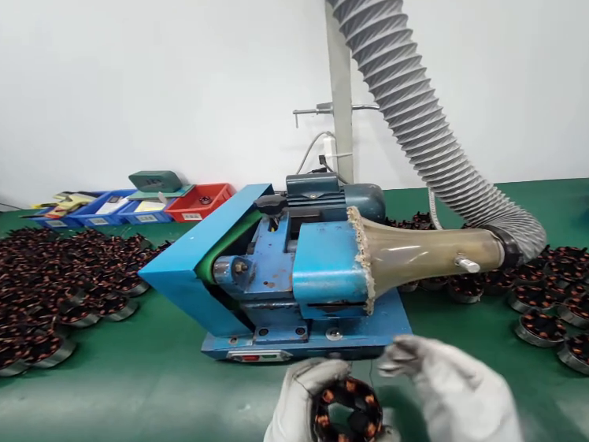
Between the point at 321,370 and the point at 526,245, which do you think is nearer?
the point at 321,370

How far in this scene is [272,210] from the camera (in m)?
0.34

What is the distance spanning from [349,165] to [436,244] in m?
0.45

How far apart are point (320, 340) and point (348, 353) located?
44mm

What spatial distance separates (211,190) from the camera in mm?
861

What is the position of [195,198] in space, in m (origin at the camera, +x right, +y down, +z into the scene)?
(-0.320, -0.095, 0.858)

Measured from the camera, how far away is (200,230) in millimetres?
307

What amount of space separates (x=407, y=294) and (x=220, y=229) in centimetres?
33.9

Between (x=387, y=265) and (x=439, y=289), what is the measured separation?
210mm

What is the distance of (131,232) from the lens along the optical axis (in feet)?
2.25

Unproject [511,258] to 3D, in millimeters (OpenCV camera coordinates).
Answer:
(251, 58, 264)

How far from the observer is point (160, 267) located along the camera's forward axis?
23.6 centimetres

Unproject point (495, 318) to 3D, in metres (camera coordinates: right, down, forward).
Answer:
(0.311, 0.199, 0.350)

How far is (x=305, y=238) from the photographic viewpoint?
304 mm

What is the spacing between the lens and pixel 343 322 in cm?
32.9

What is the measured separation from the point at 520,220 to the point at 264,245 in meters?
0.33

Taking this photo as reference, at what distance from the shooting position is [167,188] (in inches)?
32.64

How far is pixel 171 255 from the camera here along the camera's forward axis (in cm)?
25.4

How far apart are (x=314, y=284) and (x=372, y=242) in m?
0.09

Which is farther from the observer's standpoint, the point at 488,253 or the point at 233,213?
the point at 233,213
